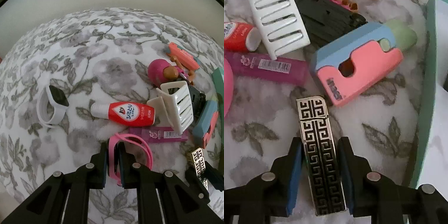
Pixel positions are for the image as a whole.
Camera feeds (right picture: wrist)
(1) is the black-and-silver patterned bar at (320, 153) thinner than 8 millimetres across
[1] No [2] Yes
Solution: 1
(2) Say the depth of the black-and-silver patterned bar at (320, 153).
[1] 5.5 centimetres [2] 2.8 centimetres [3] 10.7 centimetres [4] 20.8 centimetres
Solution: 3
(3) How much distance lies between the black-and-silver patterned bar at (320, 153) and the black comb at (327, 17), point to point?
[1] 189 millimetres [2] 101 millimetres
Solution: 2
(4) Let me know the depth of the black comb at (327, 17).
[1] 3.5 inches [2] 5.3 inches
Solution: 2
